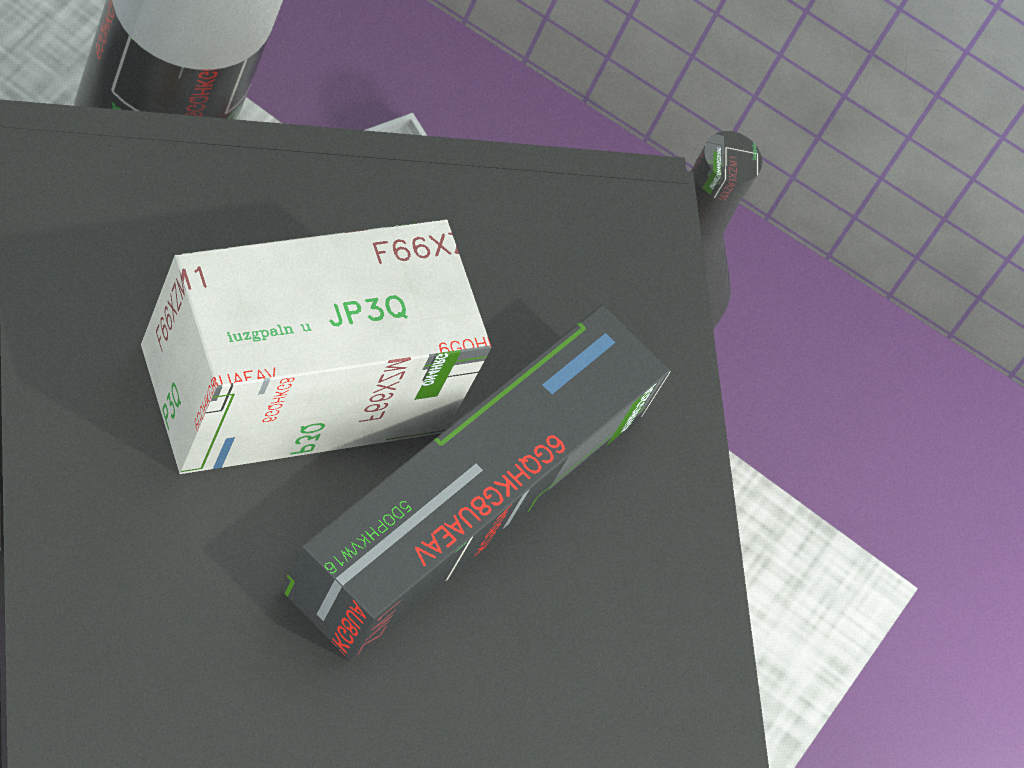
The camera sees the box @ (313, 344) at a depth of 146 cm.
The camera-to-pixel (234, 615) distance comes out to 148 cm.
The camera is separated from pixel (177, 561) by 148 cm.
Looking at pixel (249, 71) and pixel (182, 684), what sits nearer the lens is pixel (182, 684).
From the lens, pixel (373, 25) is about 212 cm away.
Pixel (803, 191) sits 232 cm from the camera.
